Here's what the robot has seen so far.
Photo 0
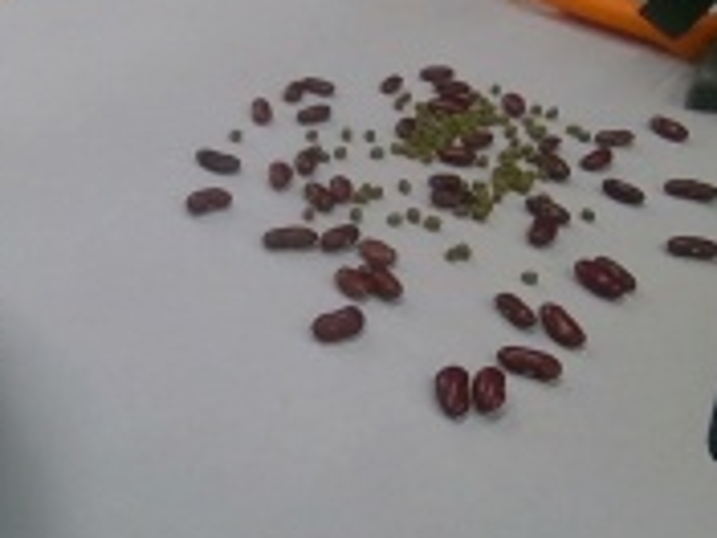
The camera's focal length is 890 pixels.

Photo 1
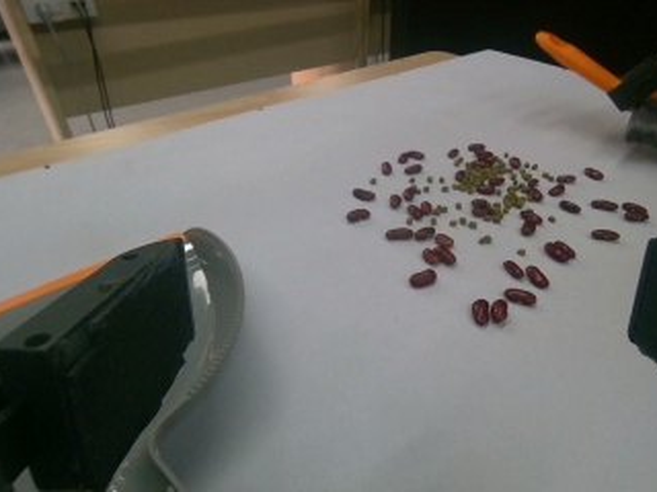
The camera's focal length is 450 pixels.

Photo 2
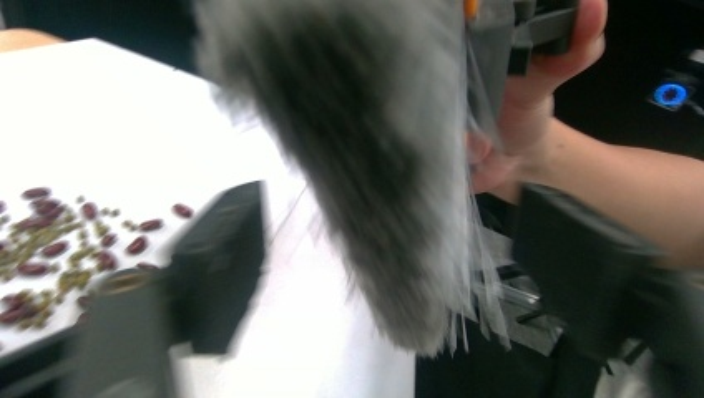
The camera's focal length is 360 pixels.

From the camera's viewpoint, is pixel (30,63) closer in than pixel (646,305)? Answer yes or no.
No
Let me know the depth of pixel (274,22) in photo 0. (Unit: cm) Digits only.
45.1
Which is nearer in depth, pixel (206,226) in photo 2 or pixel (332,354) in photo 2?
pixel (206,226) in photo 2
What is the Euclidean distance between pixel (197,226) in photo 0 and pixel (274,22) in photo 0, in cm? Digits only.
19.2
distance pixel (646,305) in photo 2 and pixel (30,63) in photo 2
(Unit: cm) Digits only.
56.7
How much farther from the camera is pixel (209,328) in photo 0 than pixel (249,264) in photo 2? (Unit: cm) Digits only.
16.8
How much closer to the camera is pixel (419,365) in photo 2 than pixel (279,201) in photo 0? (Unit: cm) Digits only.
7.5
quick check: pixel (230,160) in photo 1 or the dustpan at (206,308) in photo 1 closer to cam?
dustpan at (206,308) in photo 1
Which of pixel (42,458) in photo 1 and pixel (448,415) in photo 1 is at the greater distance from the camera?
pixel (448,415) in photo 1
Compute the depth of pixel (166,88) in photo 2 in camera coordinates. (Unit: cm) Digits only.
45.6
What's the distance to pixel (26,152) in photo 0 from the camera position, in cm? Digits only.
32.0
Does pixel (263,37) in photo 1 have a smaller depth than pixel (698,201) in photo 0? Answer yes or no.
No
